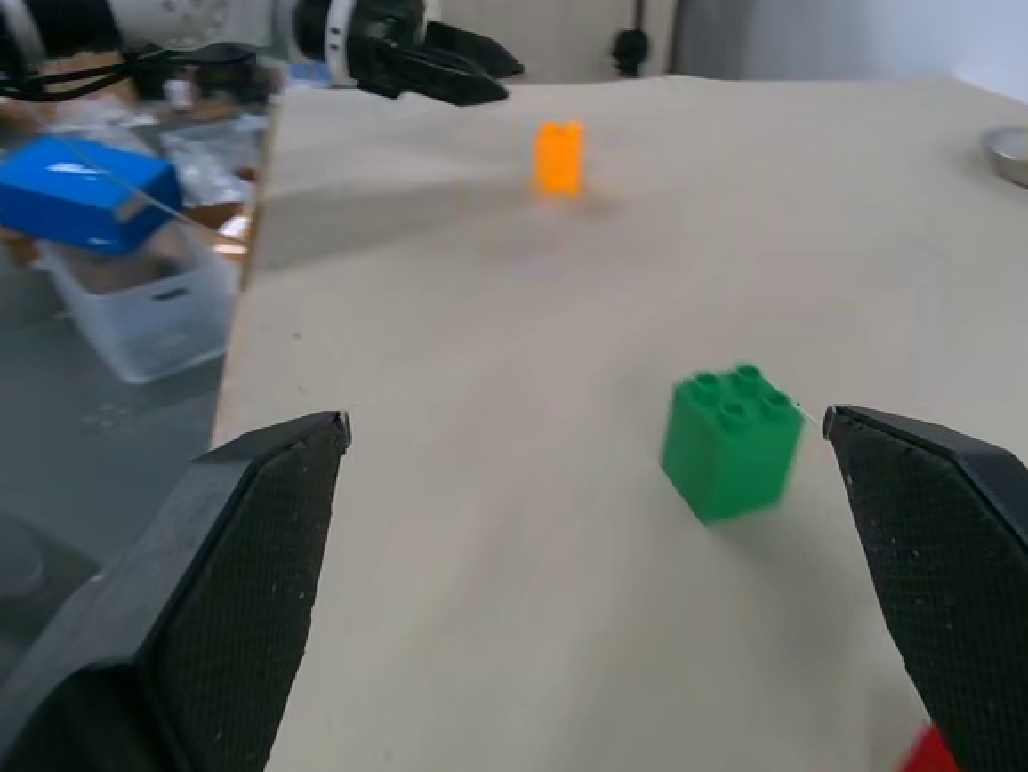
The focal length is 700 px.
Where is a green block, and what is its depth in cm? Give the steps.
Position in the image: (733, 426)
Edges: (668, 432), (792, 455)
Size in the image = √((792 − 668)² + (455 − 432)²) = 126 px
Real size ≈ 4.2 cm
Depth = focal length × real size ÷ size in the image = 700 × 4.2 ÷ 126 = 23.3 cm
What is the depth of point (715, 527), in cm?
23.6
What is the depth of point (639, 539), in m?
0.230
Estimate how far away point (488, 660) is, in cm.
19.1
